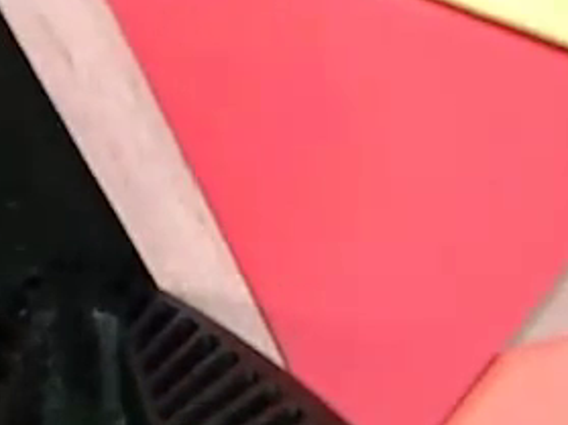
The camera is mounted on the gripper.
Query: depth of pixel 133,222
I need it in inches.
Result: Roughly 4.6 in
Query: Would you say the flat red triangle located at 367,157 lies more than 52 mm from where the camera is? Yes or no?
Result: Yes
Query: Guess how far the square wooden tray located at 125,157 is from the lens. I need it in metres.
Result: Roughly 0.111 m
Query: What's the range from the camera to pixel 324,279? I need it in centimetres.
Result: Roughly 12.5 cm
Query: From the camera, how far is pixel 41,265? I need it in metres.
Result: Roughly 0.120 m
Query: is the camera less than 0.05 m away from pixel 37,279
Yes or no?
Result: No
